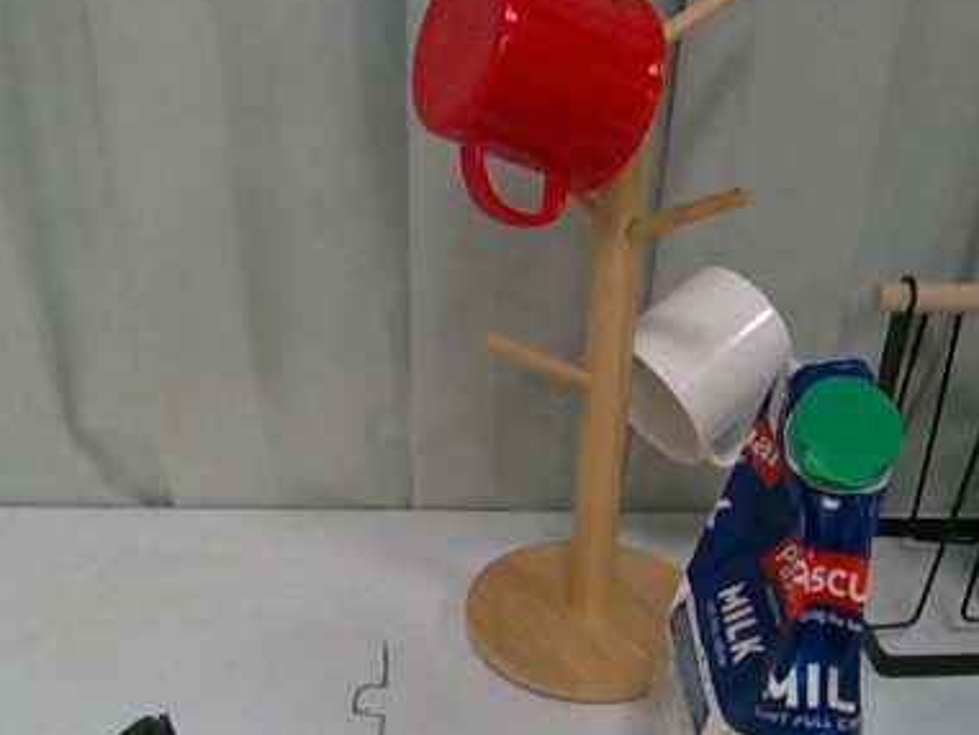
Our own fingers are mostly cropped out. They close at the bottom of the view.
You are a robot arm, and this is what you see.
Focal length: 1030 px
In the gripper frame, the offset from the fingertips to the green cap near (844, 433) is 8.9 cm to the right, 5.2 cm down and 17.7 cm forward.
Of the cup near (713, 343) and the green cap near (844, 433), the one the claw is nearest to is the green cap.
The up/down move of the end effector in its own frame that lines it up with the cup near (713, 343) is 9.5 cm down.
